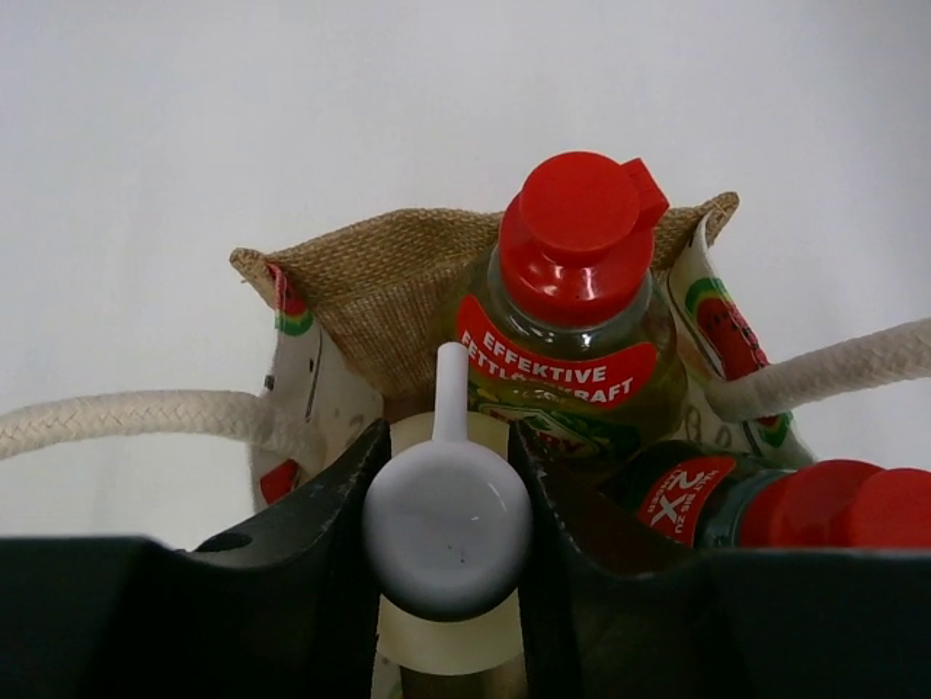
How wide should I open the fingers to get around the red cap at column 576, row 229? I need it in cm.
I'd estimate 2.9 cm.
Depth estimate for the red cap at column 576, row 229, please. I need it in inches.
Approximately 3.8 in.
